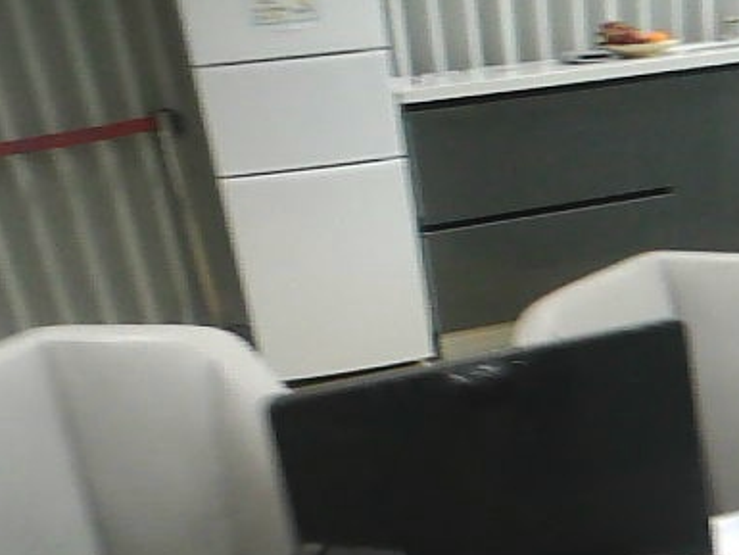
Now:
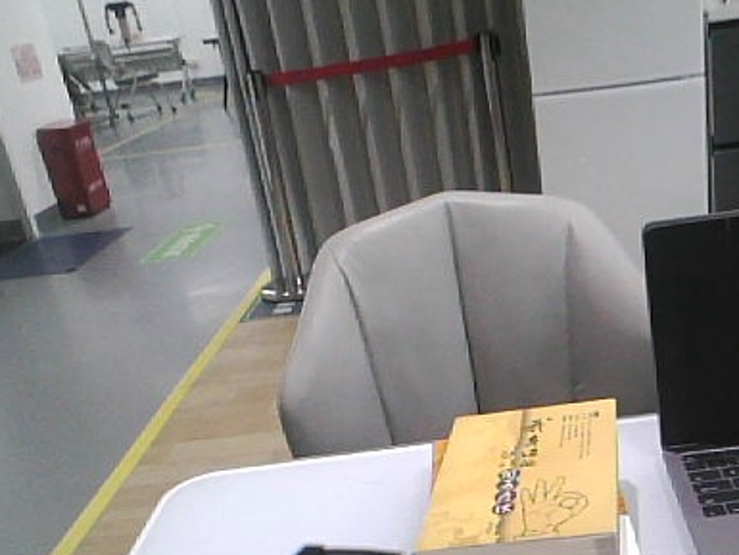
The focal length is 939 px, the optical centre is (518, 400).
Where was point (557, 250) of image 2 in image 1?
[200, 395]
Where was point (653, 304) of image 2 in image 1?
[297, 499]
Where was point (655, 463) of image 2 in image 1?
out of view
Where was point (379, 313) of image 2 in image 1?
out of view
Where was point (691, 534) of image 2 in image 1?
out of view
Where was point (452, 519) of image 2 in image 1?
out of view
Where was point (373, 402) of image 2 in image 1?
out of view
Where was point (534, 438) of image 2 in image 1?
out of view
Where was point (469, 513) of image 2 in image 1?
out of view
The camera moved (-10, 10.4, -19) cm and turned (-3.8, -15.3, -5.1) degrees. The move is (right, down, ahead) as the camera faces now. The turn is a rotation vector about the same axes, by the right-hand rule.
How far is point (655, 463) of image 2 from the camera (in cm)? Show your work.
Match in image 1: out of view, so can't triangulate
Depth ≈ 85.7 cm
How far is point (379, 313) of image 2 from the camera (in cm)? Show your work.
Match in image 1: out of view, so can't triangulate
Depth ≈ 116.4 cm
